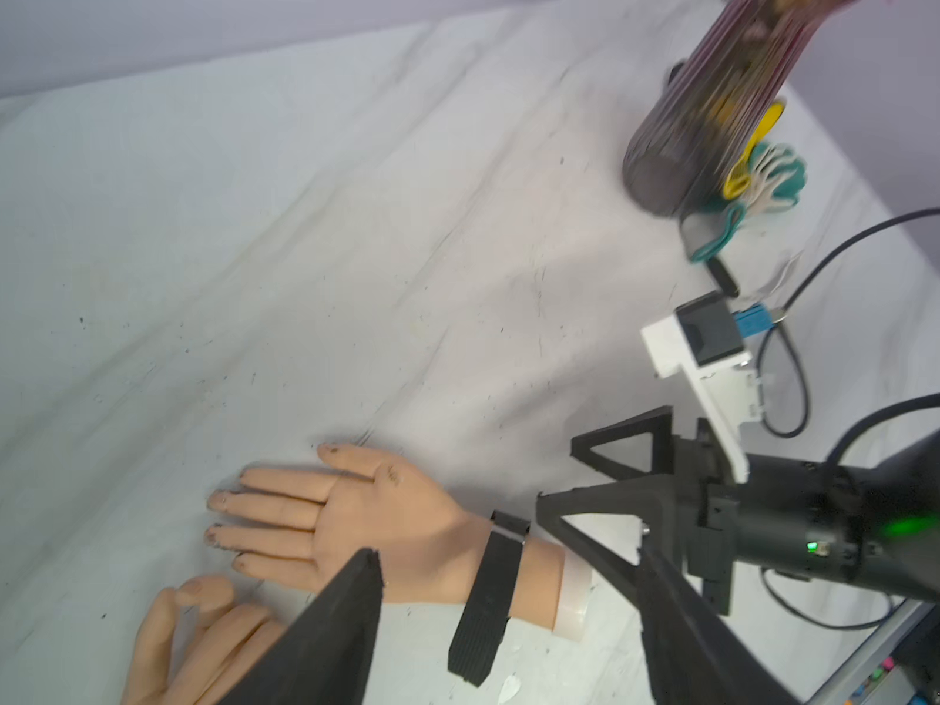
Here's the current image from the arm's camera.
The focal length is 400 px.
Input: From the wrist camera, does the black watch at (482, 627) show up left or right of the gripper? Answer in JSON.
Output: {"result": "left"}
Input: distance from camera to the black watch at (482, 627)? Use centimetres. Answer in JSON.
Output: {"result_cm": 19.3}
Input: Up or down from the gripper's aim in the wrist cam: how far to the black watch at (482, 627)? Use centimetres. Answer in JSON. Positive means down.
Output: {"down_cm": 11.3}
